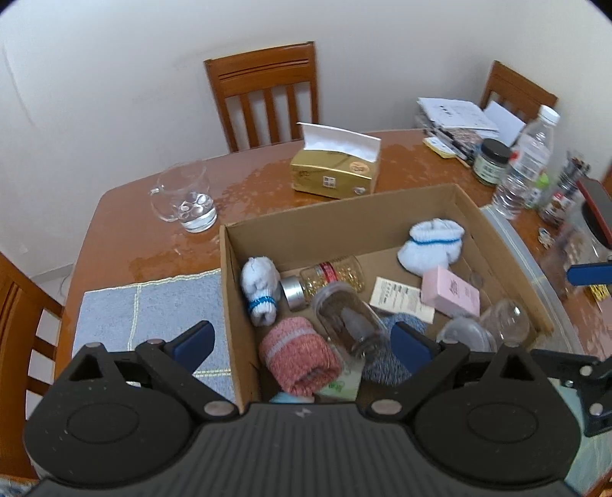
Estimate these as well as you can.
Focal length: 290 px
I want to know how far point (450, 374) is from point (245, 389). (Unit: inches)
6.6
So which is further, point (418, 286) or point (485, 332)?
point (418, 286)
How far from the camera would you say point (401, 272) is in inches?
13.9
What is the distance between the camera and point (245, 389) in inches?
7.8
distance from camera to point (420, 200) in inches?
12.3
